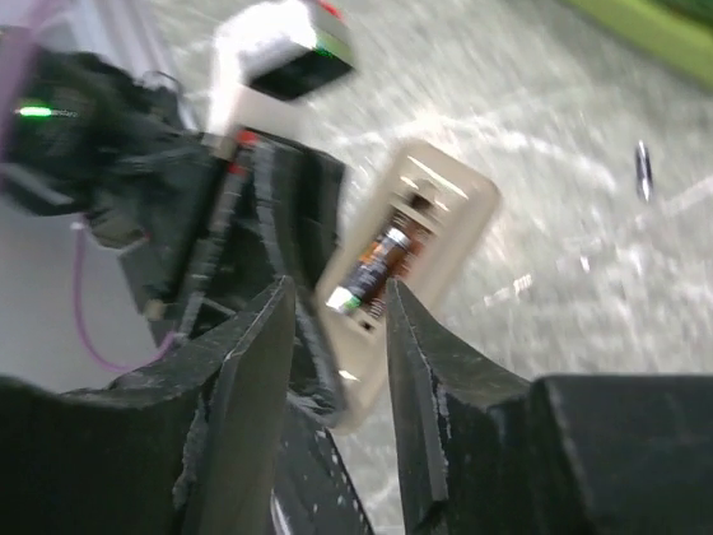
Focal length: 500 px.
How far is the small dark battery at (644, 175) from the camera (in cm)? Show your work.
Actual span ~ 5.0 cm
Edge pixels: (642, 141), (646, 200)
Apparent span = sqrt((646 - 642)**2 + (200 - 141)**2) = 59 px
Distance = focal length * actual span / apparent span = 500 * 5.0 / 59 = 42.4 cm
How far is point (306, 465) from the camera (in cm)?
42.3
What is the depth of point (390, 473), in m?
0.409
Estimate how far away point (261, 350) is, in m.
0.102
